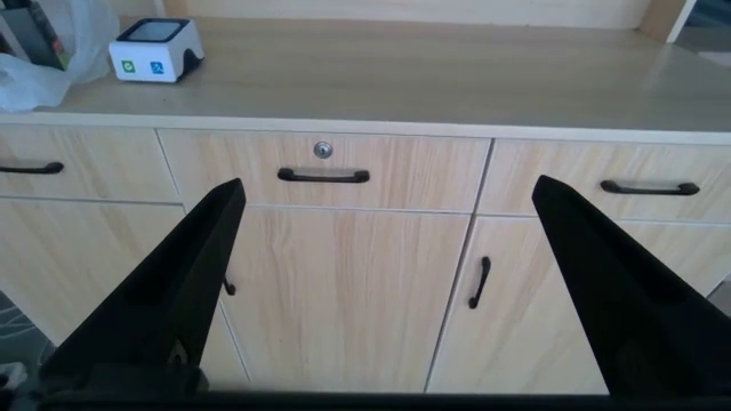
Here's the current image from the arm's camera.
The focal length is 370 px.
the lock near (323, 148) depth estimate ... 463 mm.
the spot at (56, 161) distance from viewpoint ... 500 mm.
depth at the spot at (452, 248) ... 581 mm.
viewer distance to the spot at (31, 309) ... 770 mm.
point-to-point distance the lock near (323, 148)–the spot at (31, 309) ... 763 mm.
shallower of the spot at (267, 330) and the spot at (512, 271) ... The spot at (512, 271).
